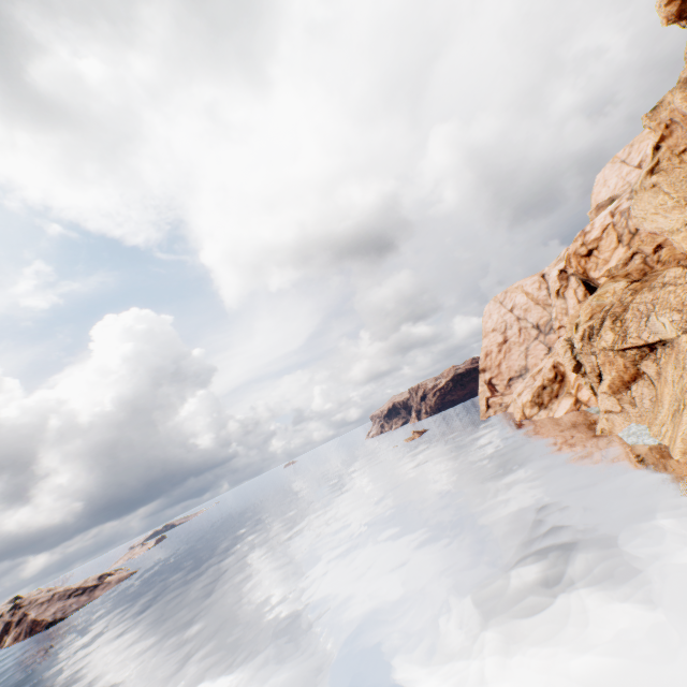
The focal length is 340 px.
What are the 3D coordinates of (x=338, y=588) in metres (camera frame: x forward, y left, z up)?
(33.94, 0.48, -24.23)

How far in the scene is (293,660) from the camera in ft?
85.4

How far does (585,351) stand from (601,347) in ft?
12.6

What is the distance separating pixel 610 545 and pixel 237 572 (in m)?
54.7

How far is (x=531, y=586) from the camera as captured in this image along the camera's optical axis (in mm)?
21719

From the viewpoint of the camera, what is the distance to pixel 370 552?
38.9 meters

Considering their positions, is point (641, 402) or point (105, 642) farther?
point (105, 642)

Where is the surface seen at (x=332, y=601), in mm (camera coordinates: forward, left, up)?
(32031, 1051, -24073)

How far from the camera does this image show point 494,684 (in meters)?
16.5

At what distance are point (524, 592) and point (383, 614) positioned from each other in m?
10.8

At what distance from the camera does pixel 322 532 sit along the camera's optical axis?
5556 centimetres

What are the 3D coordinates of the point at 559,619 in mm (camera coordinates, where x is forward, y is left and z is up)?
(18359, -11561, -14774)

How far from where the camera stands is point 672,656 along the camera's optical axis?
14.1 m

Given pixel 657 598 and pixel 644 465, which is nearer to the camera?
pixel 657 598

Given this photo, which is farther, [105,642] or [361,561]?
[105,642]

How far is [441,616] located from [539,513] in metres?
13.0

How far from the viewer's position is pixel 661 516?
72.9ft

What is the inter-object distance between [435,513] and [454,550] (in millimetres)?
10546

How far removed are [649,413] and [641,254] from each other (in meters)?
22.3

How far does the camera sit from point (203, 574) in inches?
2611

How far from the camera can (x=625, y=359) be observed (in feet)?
127

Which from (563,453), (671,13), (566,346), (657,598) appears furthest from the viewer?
(566,346)

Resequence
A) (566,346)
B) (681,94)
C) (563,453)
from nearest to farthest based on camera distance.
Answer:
(681,94)
(563,453)
(566,346)
